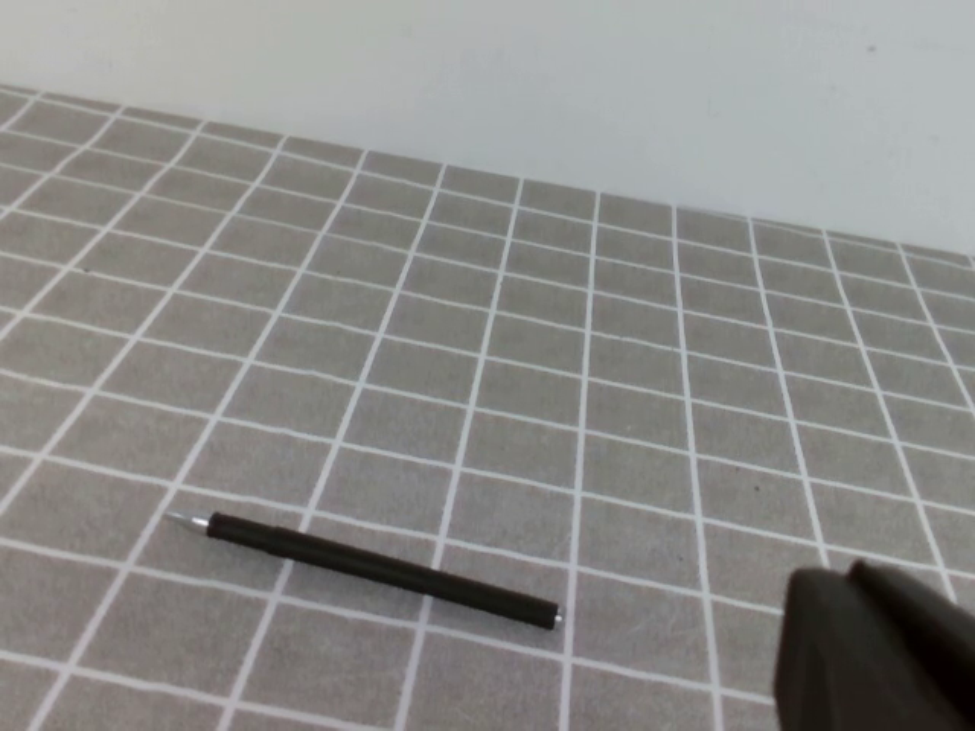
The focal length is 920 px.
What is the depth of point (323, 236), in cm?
55.1
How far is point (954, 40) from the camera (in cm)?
60.0
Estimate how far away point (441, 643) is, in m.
0.347
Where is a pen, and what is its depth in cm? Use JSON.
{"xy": [279, 541], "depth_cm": 36.2}
